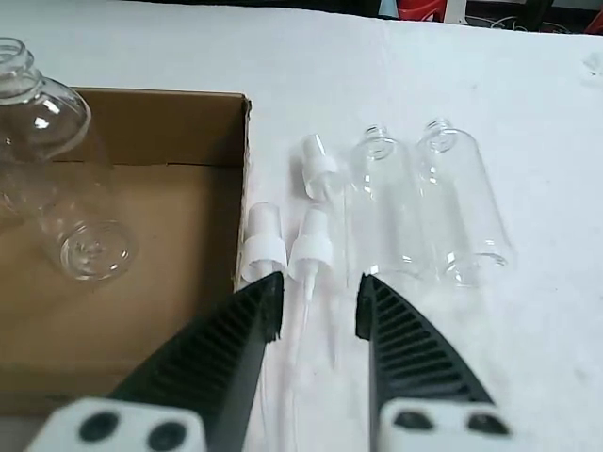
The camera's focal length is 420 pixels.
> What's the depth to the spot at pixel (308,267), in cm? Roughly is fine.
25
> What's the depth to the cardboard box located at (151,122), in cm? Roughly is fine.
28
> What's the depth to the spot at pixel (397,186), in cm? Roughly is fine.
31
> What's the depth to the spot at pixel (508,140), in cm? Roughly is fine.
35
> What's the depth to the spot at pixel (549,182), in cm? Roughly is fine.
32
